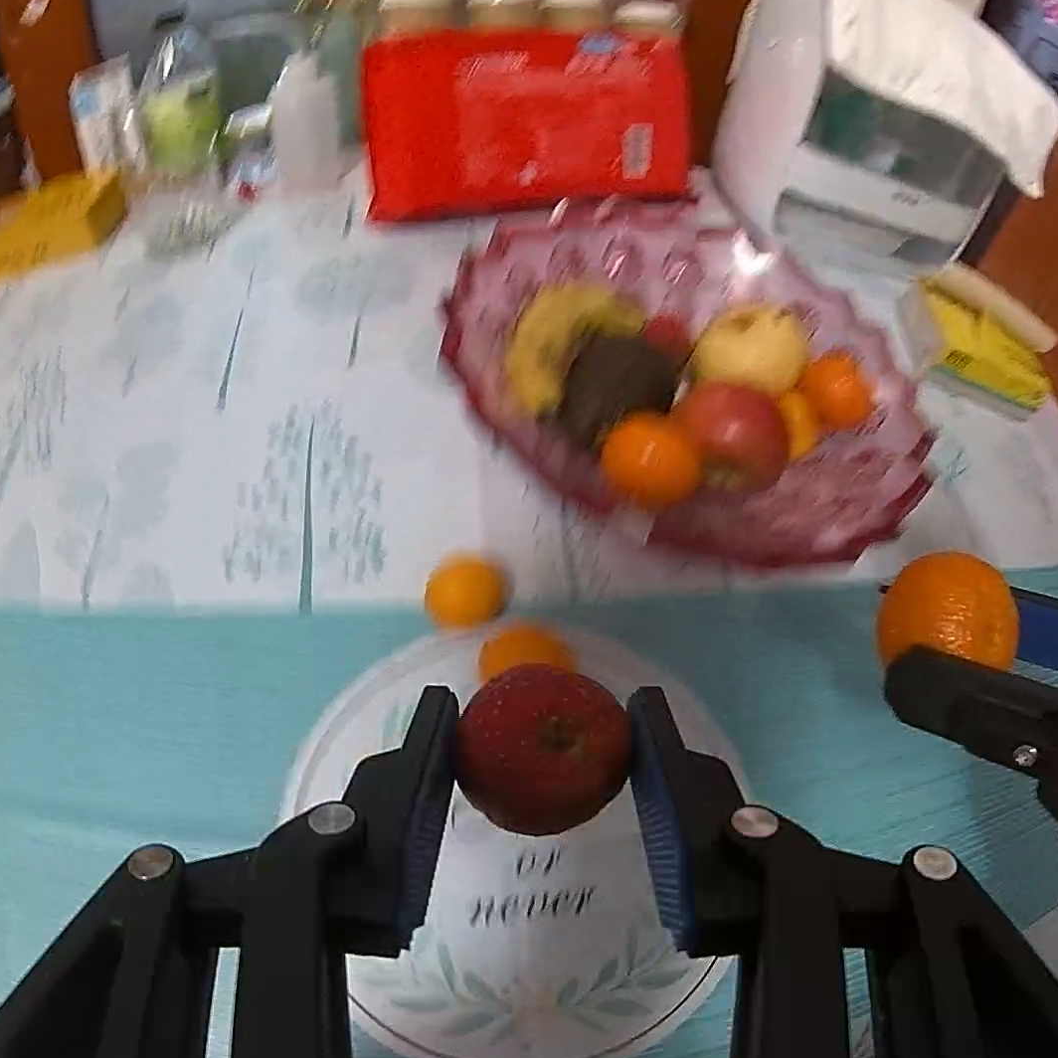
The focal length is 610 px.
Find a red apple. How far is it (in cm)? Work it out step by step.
Position in the image: (544, 749)
Opposite edges: (456, 749), (630, 749)
Apparent size = 630 - 456 = 174 px
True size ~ 3.1 cm
Distance from the camera = focal length * true size / apparent size = 610 * 3.1 / 174 = 10.9 cm
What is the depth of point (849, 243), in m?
0.477
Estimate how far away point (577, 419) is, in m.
0.290
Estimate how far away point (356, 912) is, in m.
0.065
